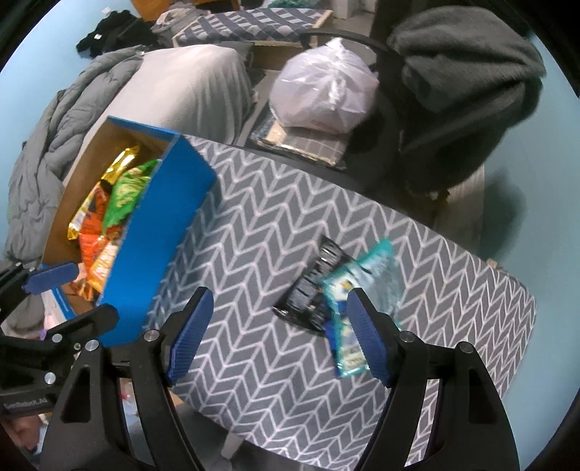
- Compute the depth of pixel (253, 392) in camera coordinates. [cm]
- 24.0 cm
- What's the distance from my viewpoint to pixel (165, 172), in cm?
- 21.4 cm
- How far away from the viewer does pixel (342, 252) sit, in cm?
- 24.6 cm
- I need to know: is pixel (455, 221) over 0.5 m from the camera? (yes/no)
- yes
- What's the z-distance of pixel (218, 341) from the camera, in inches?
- 10.3 in
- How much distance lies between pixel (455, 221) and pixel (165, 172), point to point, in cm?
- 89.7 cm
